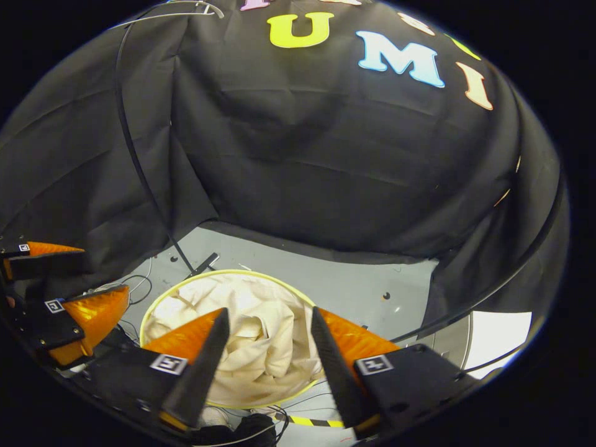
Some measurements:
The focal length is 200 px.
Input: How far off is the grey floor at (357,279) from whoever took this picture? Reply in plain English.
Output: That's 90.7 centimetres.
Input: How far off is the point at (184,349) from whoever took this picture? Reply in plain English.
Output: That's 8.0 centimetres.
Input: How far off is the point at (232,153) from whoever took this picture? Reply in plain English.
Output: That's 76.5 centimetres.
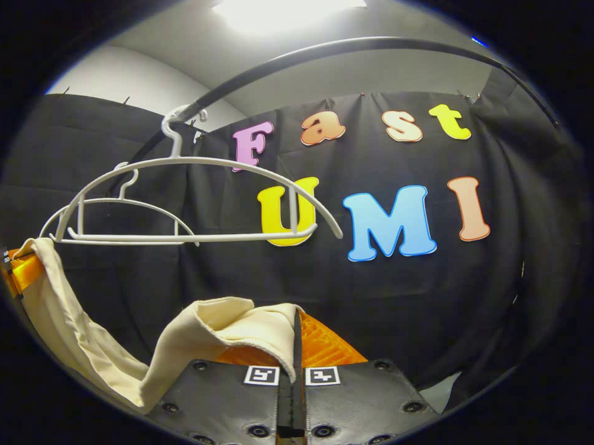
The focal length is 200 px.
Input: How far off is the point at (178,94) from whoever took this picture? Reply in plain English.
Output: That's 132.6 centimetres.
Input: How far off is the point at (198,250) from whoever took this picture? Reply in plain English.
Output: That's 91.7 centimetres.
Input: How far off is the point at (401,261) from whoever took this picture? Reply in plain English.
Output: That's 63.3 centimetres.
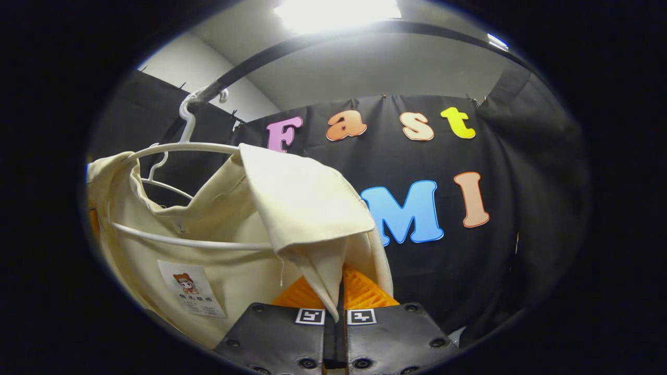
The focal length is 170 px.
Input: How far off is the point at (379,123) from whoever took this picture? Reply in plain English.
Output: That's 84.0 centimetres.
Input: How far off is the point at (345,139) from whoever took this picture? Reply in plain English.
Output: That's 84.9 centimetres.
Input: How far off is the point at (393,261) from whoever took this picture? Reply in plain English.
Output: That's 62.0 centimetres.
